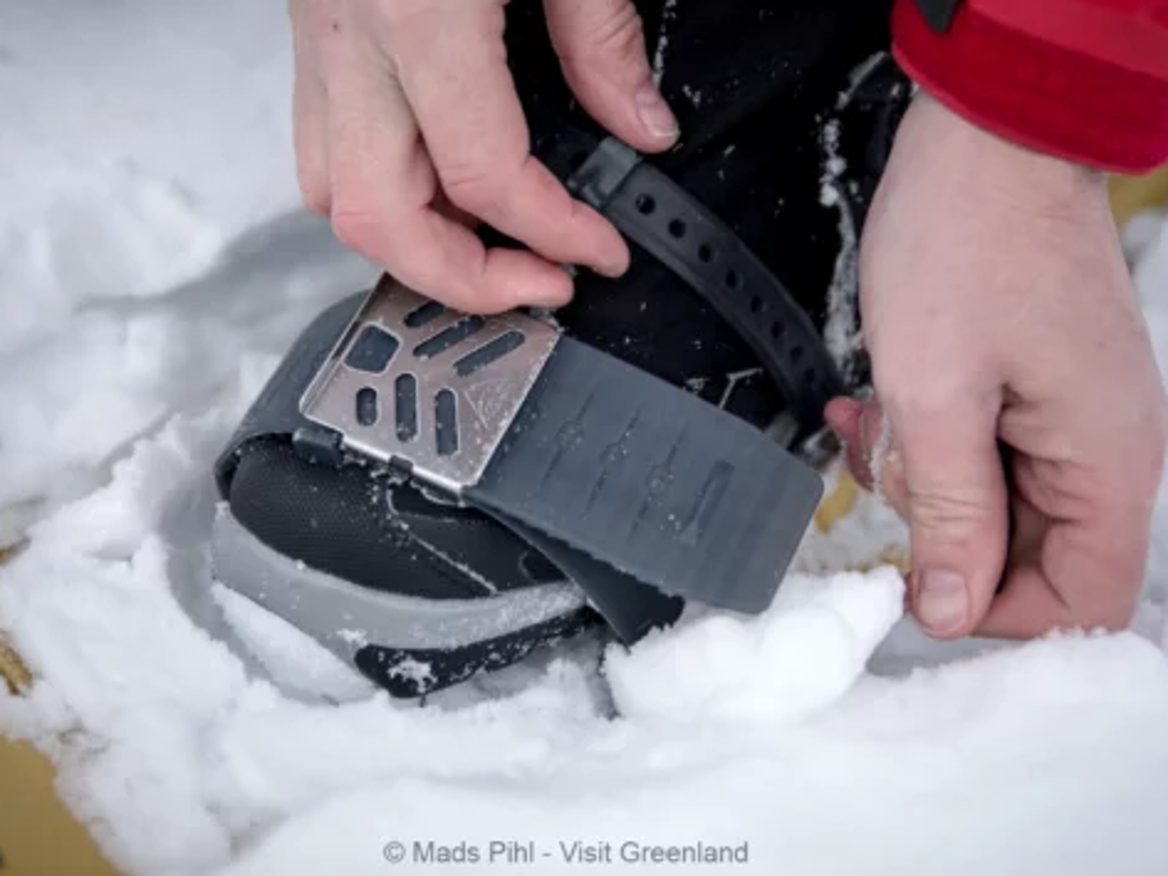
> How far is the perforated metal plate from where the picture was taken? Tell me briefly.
The depth is 55.8 cm.
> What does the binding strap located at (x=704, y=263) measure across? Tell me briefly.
I'd estimate 2.3 cm.
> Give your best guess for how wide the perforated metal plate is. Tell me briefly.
Approximately 6.1 cm.
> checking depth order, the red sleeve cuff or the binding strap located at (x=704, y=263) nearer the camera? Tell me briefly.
Closer: the red sleeve cuff
